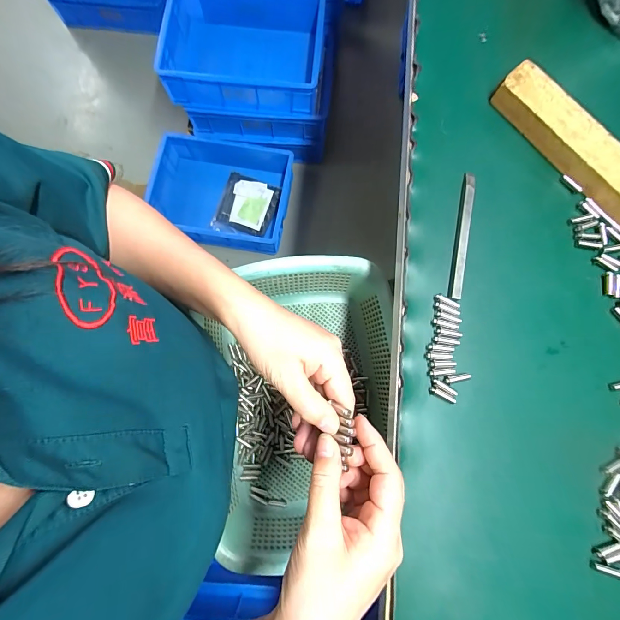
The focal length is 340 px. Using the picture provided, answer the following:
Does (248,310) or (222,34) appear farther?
(222,34)

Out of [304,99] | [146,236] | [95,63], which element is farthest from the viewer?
[95,63]

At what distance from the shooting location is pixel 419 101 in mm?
330

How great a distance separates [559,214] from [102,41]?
5.344ft

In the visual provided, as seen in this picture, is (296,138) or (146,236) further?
(296,138)

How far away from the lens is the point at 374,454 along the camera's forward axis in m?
0.228

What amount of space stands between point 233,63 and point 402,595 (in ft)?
4.360

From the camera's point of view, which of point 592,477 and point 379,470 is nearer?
point 379,470

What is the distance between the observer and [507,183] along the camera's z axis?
32.0 cm

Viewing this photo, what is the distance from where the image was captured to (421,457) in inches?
10.44

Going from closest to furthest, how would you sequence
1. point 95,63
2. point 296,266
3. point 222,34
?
point 296,266 < point 222,34 < point 95,63

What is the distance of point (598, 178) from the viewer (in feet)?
0.984

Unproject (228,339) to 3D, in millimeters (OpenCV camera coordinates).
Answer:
(-102, 37, 427)

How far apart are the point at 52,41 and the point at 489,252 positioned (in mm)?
1800

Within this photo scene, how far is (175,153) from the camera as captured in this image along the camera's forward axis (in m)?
1.114

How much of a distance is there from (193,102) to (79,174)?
0.803 metres

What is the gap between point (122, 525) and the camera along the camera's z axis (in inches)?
6.63

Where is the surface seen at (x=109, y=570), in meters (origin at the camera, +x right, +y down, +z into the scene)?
(-0.094, 0.122, 0.160)

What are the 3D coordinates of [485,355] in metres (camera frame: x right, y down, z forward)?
(0.146, 0.038, 0.282)

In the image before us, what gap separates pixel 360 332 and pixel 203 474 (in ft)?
0.889

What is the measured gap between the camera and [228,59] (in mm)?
1074

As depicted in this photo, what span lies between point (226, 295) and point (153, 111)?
60.78 inches

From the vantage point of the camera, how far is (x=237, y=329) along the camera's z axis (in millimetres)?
248
